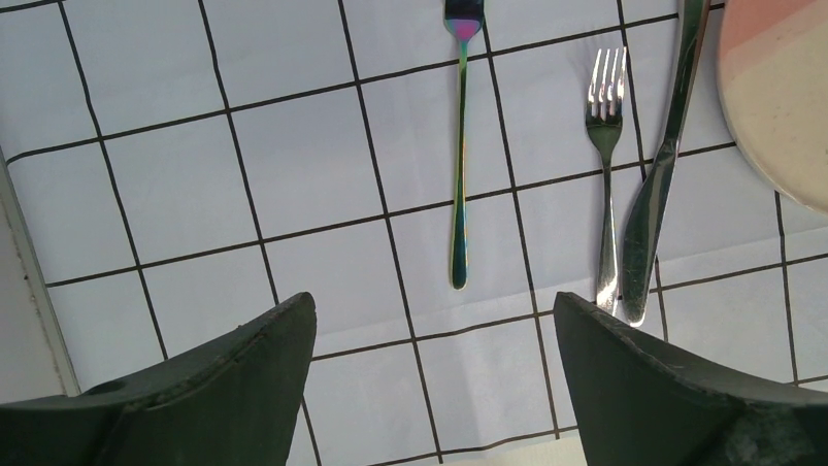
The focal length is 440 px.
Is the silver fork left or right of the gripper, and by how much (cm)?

11 centimeters to the right

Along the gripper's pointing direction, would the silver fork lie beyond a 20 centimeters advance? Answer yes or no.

No

